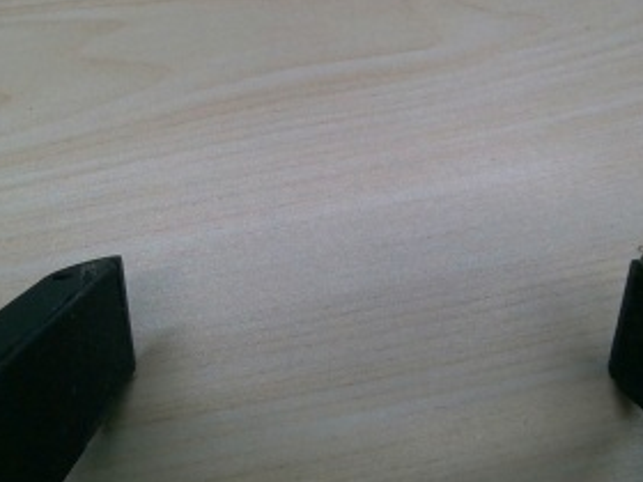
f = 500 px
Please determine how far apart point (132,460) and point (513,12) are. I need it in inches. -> 5.9 in
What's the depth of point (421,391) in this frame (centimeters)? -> 9.8 cm
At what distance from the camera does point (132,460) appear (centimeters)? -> 9.7 cm
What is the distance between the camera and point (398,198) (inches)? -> 4.6 in
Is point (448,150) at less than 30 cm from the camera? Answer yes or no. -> Yes
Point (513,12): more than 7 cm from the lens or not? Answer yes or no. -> Yes
